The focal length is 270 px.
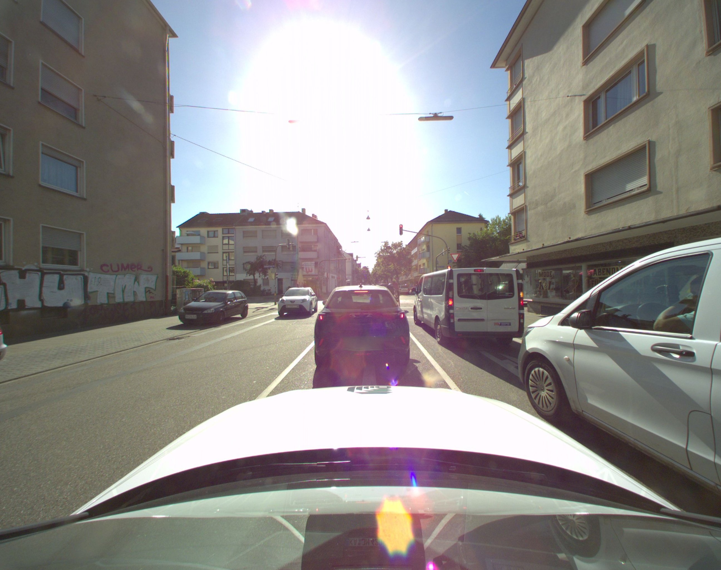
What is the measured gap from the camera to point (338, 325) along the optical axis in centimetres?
472

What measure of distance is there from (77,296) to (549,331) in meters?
14.7

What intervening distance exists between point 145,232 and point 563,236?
19251 mm

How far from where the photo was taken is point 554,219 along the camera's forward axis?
39.1 feet

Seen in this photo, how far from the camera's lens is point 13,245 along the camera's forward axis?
8.34m

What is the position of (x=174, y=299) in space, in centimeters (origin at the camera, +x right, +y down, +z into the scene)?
(-1238, 103, 1747)

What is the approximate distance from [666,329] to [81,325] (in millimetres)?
15465

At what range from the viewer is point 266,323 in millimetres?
11575

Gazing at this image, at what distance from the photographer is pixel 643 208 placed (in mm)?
8033

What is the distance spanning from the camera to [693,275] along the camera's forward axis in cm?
178

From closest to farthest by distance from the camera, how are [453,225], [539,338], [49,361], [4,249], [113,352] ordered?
[539,338]
[49,361]
[113,352]
[4,249]
[453,225]

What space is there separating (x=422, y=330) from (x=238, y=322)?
821cm

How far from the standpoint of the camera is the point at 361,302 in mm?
4925

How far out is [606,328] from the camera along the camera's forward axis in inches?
93.2

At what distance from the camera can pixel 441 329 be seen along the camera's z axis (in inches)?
270

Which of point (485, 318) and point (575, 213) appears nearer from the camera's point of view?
point (485, 318)

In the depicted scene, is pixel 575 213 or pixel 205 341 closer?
pixel 205 341

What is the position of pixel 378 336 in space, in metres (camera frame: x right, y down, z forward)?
(0.23, 0.95, 4.84)

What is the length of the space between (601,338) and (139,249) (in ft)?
55.1

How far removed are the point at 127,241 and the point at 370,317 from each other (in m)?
13.5

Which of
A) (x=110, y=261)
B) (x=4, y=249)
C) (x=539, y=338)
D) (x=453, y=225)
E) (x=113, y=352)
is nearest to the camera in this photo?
(x=539, y=338)

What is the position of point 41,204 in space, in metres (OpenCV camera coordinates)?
(-10.90, -2.61, 9.06)

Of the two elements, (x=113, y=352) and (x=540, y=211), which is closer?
(x=113, y=352)
